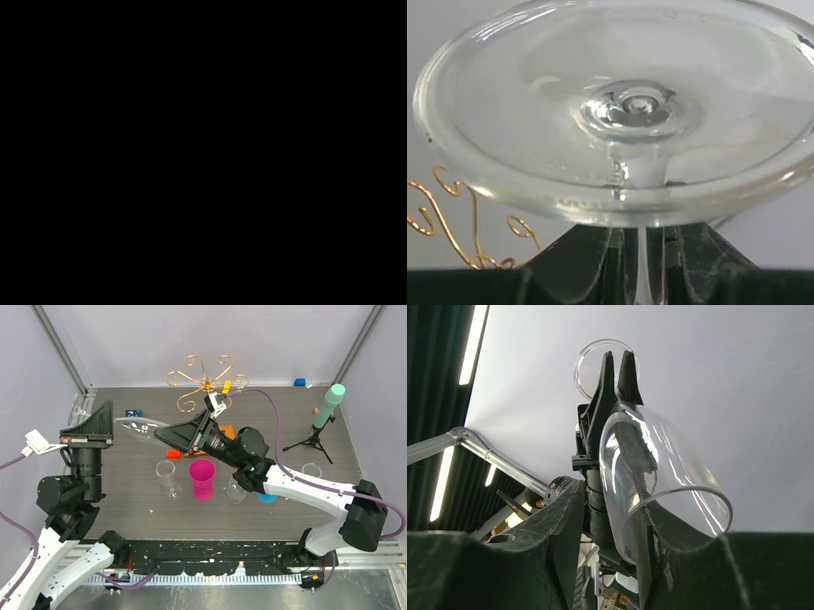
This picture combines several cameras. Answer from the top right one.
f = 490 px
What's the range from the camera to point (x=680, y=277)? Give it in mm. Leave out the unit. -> 80
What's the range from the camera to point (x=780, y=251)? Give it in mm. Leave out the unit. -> 991
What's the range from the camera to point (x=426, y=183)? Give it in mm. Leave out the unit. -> 774
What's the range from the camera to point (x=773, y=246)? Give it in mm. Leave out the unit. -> 1003
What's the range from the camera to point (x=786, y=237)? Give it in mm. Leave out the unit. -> 1001
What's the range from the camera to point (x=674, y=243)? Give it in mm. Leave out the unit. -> 98
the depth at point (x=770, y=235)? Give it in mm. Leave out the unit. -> 1022
